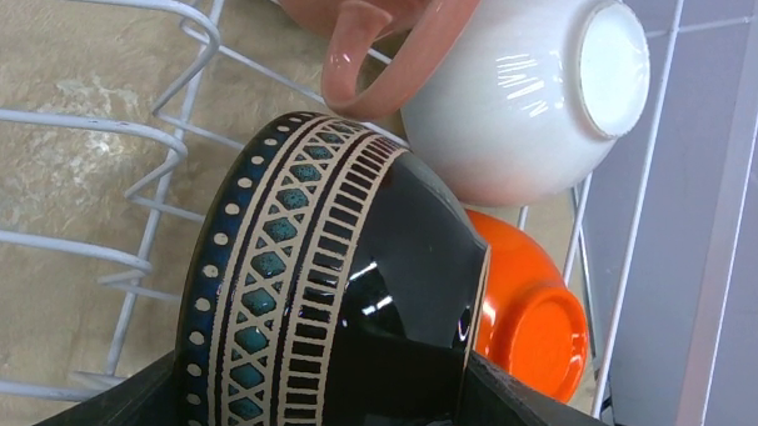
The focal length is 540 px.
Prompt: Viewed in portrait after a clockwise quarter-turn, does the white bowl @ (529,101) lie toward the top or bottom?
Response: bottom

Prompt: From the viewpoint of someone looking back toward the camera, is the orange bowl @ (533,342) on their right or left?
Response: left

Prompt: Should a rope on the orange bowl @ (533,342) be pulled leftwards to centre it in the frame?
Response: yes

